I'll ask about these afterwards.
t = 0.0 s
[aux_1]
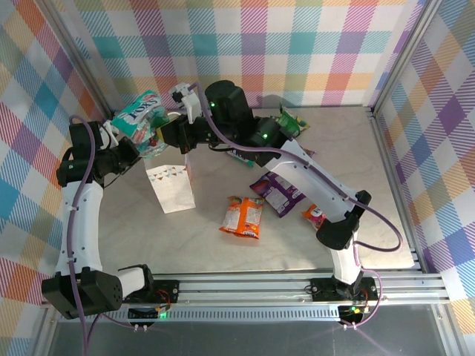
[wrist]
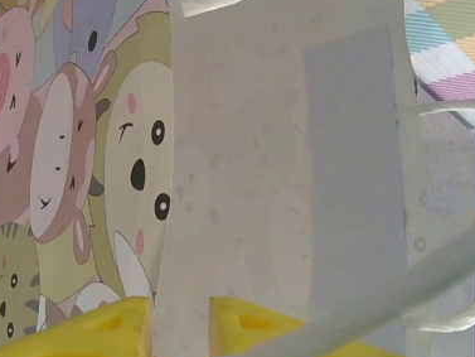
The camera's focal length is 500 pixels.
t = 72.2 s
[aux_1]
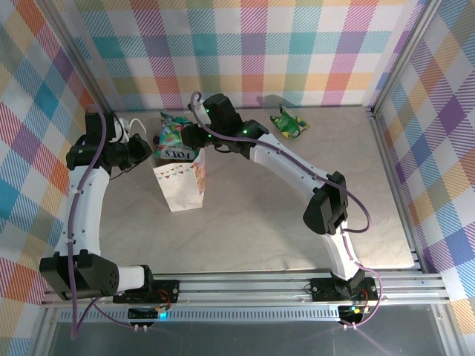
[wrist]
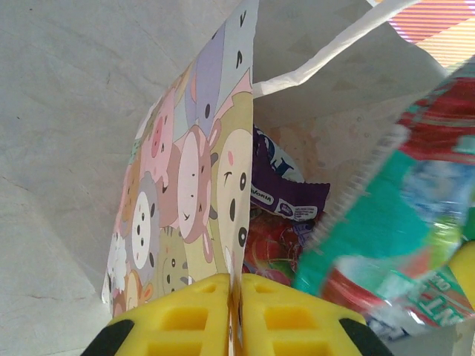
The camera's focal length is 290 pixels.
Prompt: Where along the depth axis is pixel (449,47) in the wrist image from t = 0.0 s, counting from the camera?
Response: 73.8 cm

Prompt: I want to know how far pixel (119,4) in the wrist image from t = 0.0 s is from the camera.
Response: 11.9 cm

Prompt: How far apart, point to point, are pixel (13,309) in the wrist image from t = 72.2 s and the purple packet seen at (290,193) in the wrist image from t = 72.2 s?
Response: 27.1 cm

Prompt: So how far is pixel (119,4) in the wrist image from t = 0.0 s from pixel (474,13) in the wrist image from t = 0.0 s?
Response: 66.0 cm

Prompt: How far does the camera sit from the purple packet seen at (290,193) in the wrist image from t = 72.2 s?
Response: 19.7 cm

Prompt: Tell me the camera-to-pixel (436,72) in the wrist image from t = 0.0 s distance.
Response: 80.1 cm

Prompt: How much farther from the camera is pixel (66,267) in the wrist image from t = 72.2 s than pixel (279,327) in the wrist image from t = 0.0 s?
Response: 20.7 cm

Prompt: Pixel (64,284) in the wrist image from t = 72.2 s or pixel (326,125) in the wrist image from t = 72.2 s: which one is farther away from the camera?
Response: pixel (64,284) in the wrist image from t = 72.2 s

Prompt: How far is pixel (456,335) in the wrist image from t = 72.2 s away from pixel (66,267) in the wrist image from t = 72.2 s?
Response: 31.4 cm

